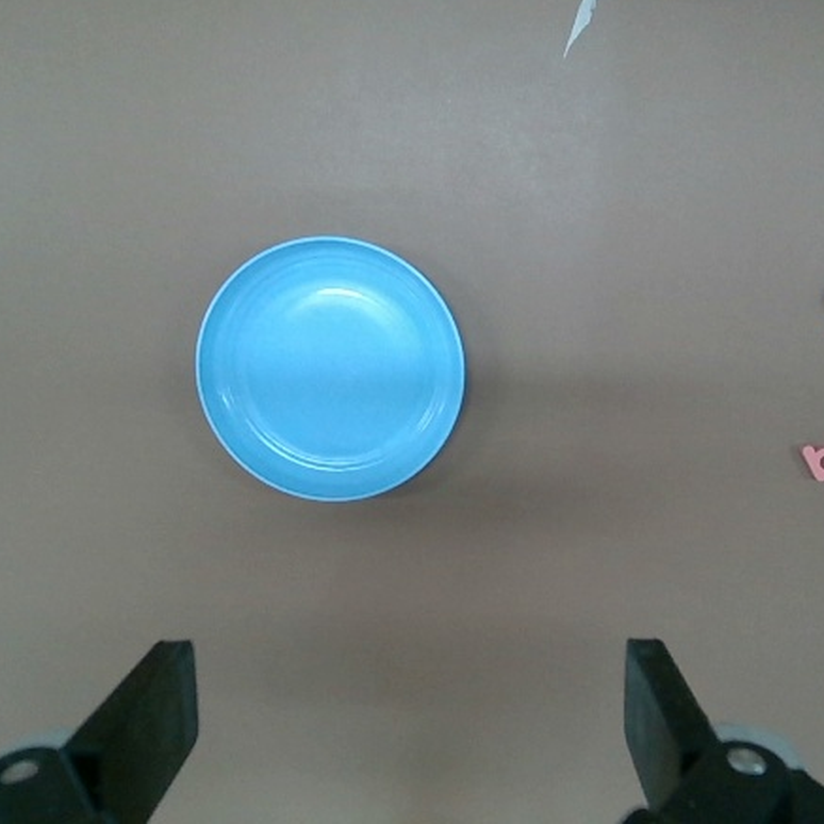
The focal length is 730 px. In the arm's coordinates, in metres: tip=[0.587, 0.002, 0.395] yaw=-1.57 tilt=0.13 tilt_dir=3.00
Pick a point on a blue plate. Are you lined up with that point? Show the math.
Blue plate: pixel (330, 366)
Going straight down, the gripper lands at: (452, 355)
Gap right in the image ≈ -0.092 m
Gap up in the image ≈ -0.009 m
Image right, in the arm's axes = (cos(yaw), sin(yaw)) = (cos(-1.57), sin(-1.57)) = (0.001, -1.000)
Image up, in the arm's axes = (-sin(yaw), cos(yaw)) = (1.000, 0.001)
Move = gap right * image right + gap up * image up = -0.092 * (0.001, -1.000) + (-0.009) * (1.000, 0.001) = (-0.009, 0.092) m
New position = tip + move = (0.587, 0.002) + (-0.009, 0.092) = (0.578, 0.094) m
Length of the move = sqrt((-0.009)^2 + 0.092^2) = 0.092 m
Lined up (within 0.02 m)? 0.092 >= 0.02, so no
